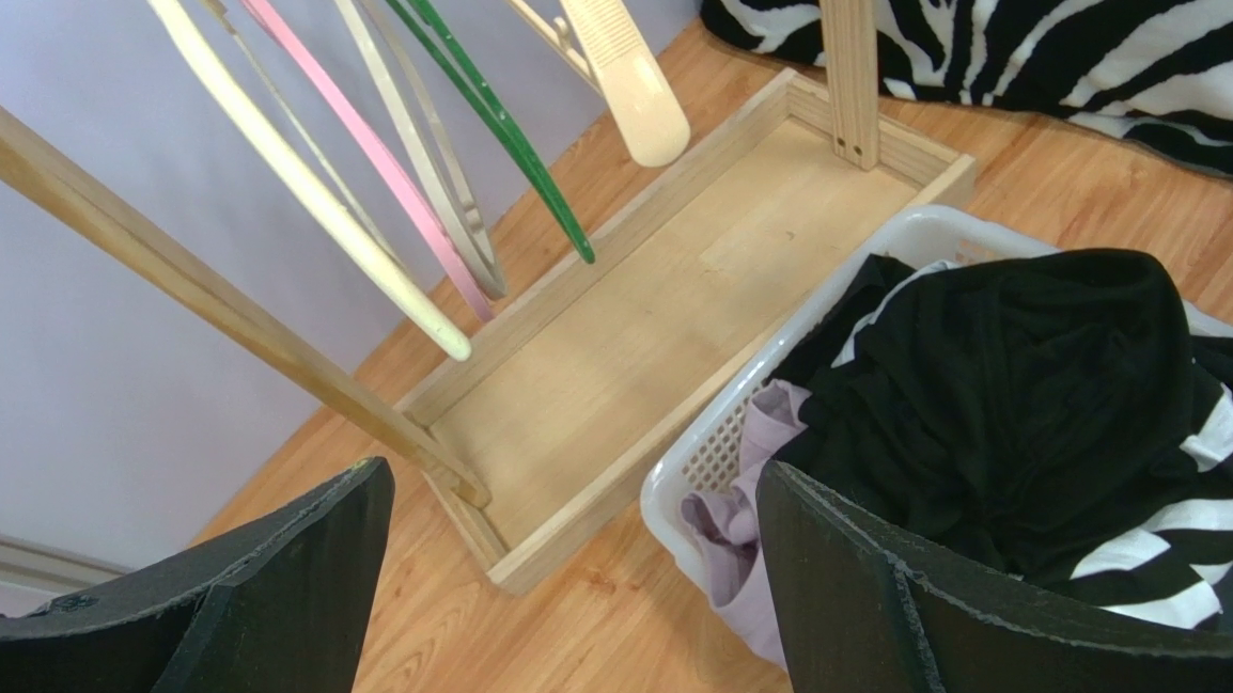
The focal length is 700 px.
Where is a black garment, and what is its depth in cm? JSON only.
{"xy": [1017, 402], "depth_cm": 40.7}
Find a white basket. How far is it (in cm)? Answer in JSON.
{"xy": [926, 233], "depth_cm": 54.6}
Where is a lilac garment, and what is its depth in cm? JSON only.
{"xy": [718, 514], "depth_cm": 51.2}
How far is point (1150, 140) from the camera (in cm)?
60.7
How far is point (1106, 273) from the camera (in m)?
0.420
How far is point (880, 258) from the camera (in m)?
0.545
